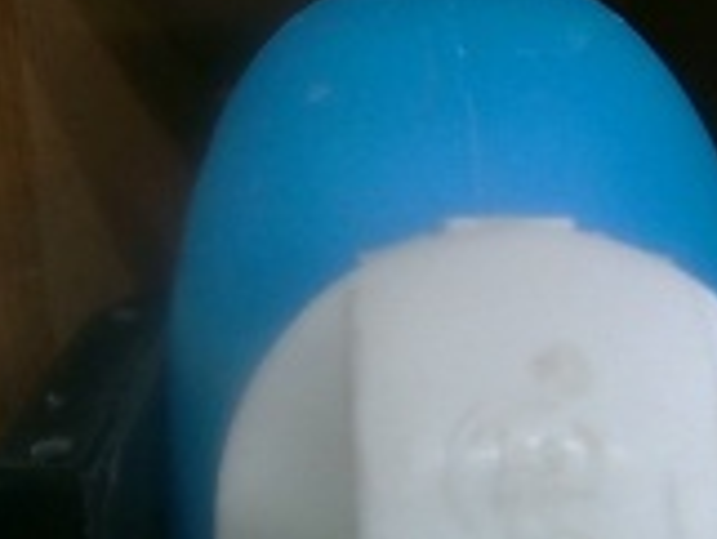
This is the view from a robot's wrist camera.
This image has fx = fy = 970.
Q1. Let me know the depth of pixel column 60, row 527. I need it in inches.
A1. 2.7 inches

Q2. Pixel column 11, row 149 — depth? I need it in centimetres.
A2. 10.4 centimetres

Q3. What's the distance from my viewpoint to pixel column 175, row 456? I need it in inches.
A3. 3.3 inches

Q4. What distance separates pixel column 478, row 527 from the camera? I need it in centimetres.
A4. 5.2 centimetres

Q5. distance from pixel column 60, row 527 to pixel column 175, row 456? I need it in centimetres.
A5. 1.6 centimetres

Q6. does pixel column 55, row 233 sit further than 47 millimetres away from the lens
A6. Yes

